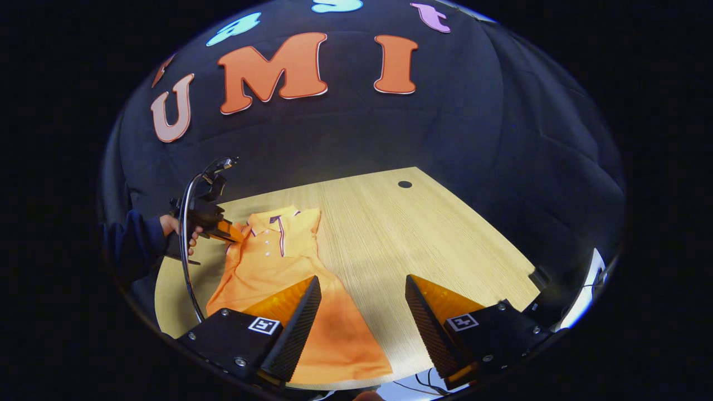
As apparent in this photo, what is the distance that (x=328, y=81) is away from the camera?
0.413 meters

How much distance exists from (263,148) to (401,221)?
1.726ft

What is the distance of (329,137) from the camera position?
0.571m

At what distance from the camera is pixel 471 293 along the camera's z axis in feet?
0.847

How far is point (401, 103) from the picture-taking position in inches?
20.50

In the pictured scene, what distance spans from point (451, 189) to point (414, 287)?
803 millimetres

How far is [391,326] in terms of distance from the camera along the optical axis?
232mm

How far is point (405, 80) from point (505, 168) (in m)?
0.550

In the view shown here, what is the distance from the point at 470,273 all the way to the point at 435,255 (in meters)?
0.097

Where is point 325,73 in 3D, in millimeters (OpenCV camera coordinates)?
(-98, -448, 391)

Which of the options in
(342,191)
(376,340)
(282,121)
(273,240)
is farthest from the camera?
(342,191)

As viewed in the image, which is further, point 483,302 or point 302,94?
point 302,94

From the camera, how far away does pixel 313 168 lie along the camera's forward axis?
0.650 metres

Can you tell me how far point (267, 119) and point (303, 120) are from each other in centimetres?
12.1

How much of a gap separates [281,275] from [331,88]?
23.37 inches

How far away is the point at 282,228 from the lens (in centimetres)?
45.1

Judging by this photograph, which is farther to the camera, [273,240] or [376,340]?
[273,240]

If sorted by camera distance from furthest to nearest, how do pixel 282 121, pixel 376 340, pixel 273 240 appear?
pixel 282 121 → pixel 273 240 → pixel 376 340

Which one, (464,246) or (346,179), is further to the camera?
(346,179)

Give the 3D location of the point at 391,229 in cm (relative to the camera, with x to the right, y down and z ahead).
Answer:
(8.8, 7.1, 44.8)

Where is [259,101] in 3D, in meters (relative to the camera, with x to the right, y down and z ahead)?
(-0.303, -0.362, 0.399)

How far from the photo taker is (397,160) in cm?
71.9

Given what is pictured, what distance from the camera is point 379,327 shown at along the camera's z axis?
0.232 m
